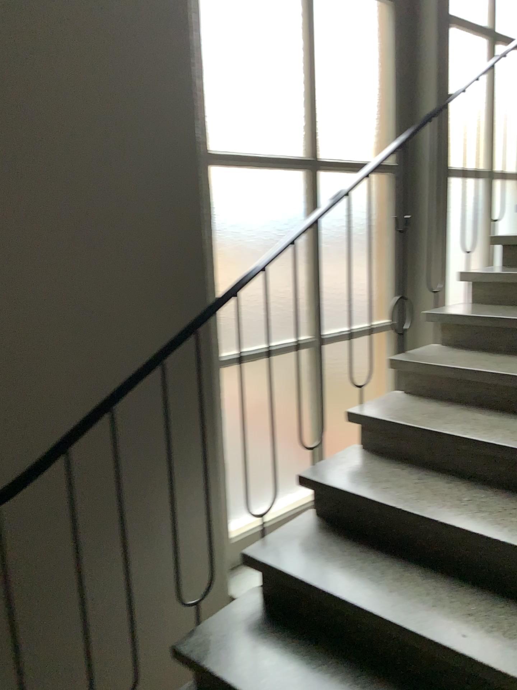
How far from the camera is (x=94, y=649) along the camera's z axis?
1.95 m

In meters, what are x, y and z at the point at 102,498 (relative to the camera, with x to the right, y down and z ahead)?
(-0.52, 0.54, 1.91)

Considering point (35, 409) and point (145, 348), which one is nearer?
point (35, 409)

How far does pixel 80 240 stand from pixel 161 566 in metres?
1.17

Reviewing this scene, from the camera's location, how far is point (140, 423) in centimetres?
198

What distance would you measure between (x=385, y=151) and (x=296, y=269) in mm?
828

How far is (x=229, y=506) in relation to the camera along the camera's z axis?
2.45 m

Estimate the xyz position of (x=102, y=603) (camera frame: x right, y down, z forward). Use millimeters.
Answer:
(-525, 901, 1944)

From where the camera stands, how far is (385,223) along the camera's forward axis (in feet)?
10.8

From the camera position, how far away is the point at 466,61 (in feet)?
12.0

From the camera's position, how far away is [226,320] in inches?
95.7

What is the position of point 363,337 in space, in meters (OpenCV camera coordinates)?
(0.61, 0.00, 3.32)

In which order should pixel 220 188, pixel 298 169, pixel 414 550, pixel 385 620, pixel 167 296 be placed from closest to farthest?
pixel 385 620, pixel 414 550, pixel 167 296, pixel 220 188, pixel 298 169

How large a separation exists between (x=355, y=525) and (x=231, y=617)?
511mm

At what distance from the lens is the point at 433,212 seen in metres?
3.04

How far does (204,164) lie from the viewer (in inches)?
80.7

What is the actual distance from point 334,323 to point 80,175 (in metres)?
1.67

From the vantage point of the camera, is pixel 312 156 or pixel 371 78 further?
pixel 371 78

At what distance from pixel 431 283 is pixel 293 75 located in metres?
1.32

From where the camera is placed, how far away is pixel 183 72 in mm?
1925

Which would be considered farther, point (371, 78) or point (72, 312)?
point (371, 78)

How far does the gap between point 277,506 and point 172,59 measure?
1.95 m

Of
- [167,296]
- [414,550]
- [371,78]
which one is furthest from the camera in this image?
[371,78]
